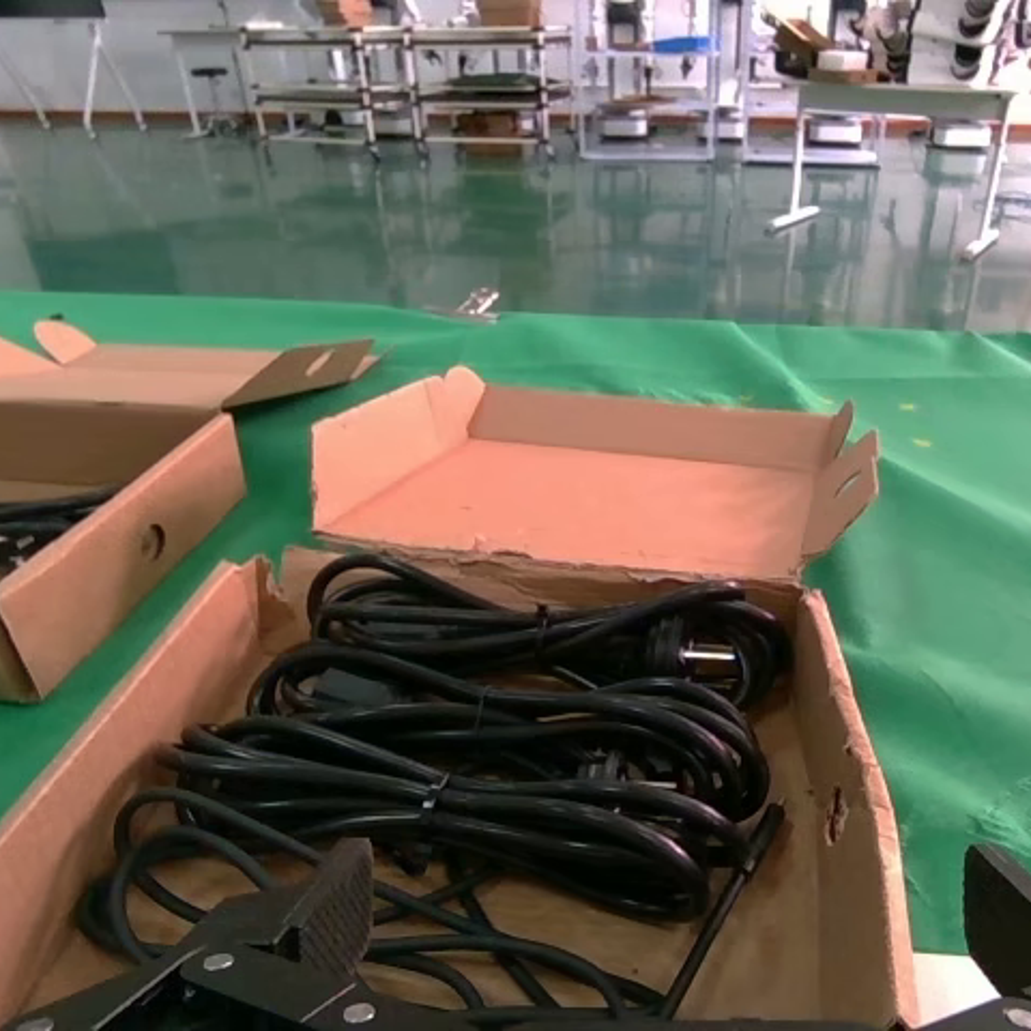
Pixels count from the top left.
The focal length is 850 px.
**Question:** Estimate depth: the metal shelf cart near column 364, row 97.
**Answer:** 183.8 inches

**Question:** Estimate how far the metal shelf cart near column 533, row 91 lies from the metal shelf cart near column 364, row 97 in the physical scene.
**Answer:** 41.4 inches

